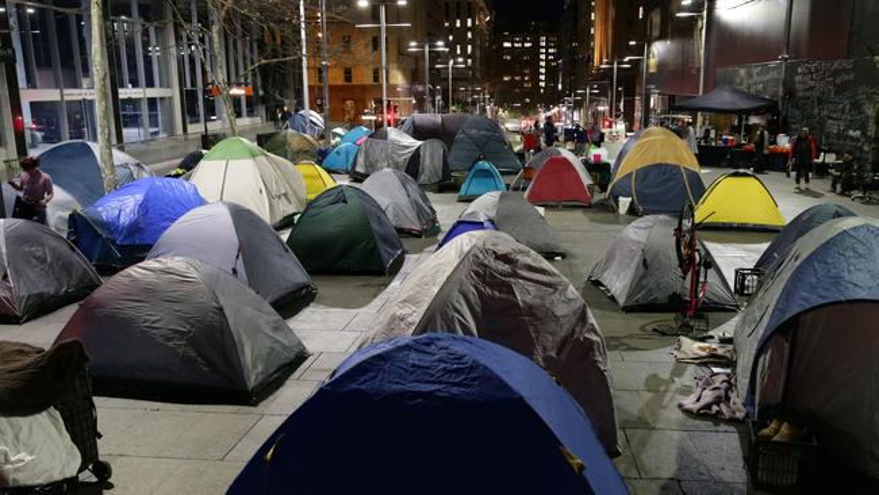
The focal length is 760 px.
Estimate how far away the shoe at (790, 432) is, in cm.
613.7
